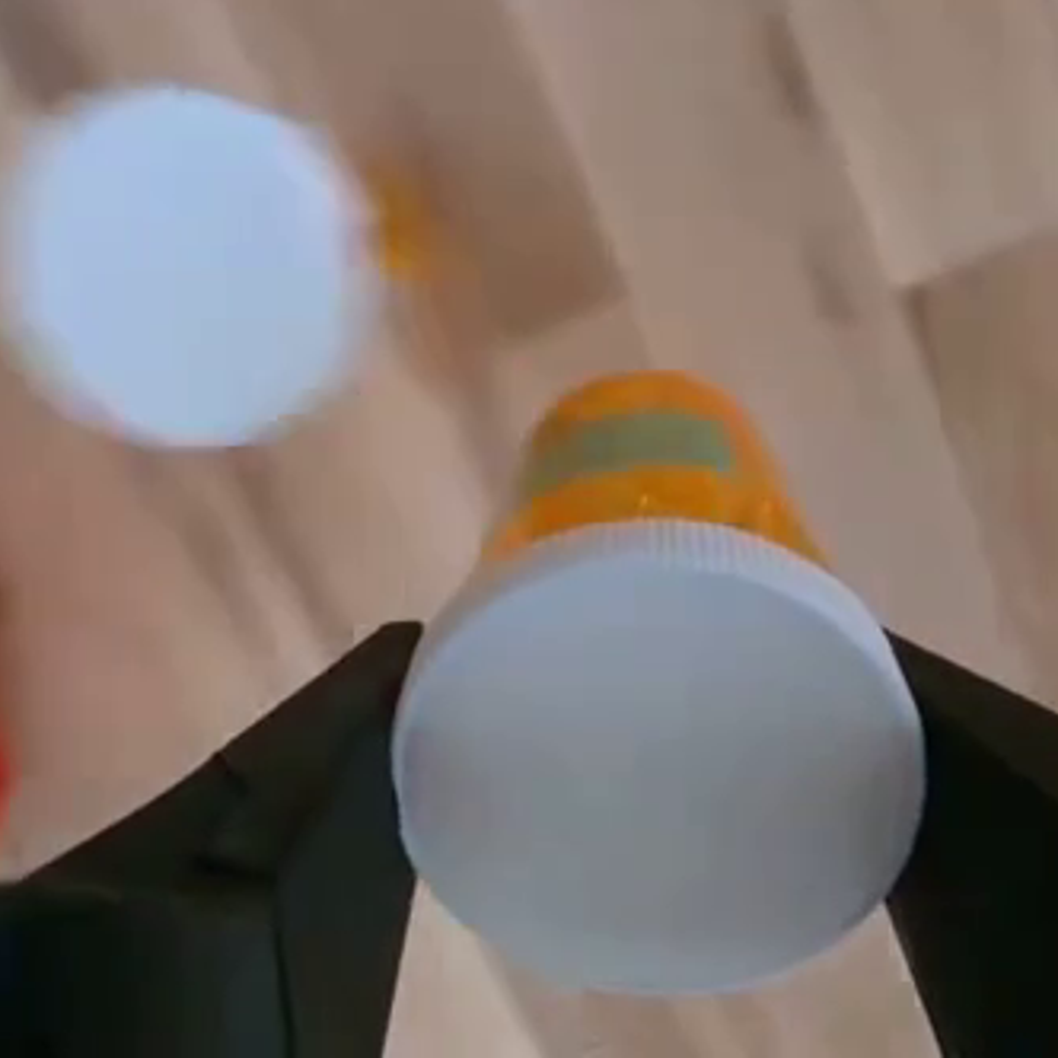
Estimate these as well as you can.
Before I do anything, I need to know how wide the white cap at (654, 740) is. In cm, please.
About 4.2cm
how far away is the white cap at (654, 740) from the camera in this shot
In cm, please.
About 8.1cm
